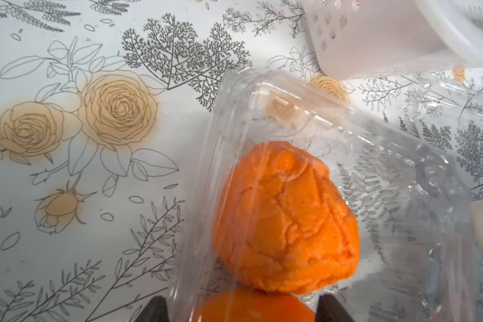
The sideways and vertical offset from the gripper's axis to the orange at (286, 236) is 2 cm to the right and 0 cm up.
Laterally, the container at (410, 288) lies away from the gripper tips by 12 cm to the right.
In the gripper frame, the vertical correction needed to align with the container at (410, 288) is 9 cm down.
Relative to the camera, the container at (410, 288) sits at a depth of 20 cm.
